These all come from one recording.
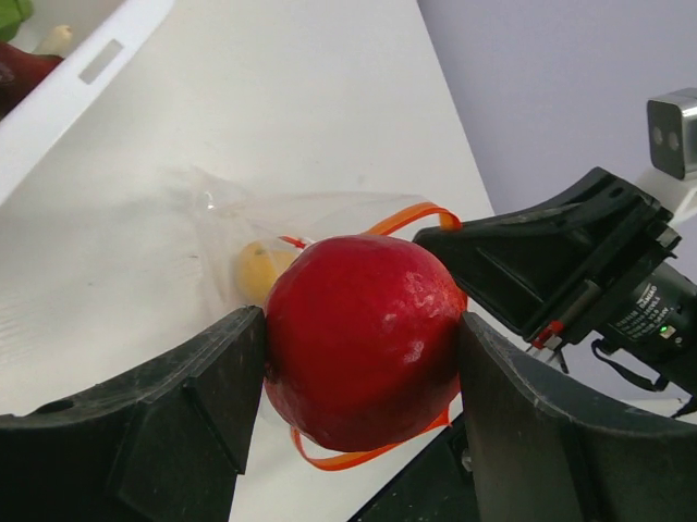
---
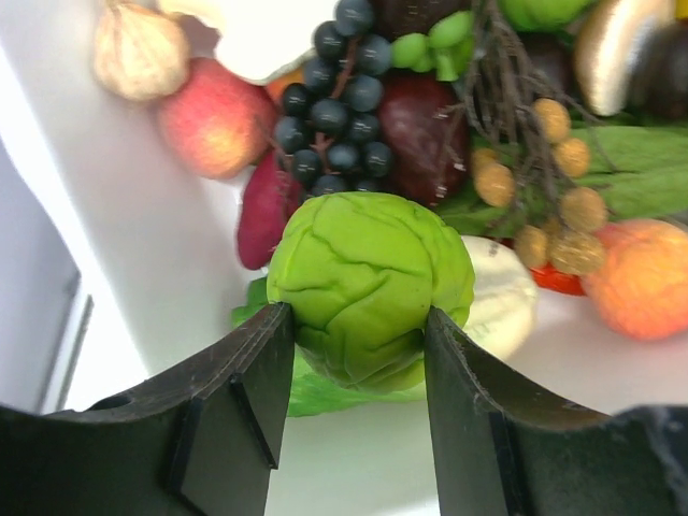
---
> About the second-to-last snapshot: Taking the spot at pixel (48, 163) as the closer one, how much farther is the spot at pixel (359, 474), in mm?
128 millimeters.
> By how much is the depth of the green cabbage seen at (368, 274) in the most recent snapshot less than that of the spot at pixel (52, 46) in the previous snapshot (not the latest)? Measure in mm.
219 millimeters.
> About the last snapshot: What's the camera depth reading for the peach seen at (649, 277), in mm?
220 millimeters.
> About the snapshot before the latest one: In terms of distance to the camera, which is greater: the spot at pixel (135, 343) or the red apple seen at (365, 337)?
The spot at pixel (135, 343).
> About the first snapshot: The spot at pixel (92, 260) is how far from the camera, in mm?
383 millimeters.
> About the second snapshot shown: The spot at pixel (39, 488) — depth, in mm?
44 millimeters.
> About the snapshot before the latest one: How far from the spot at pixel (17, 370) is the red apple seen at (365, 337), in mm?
312 millimeters.
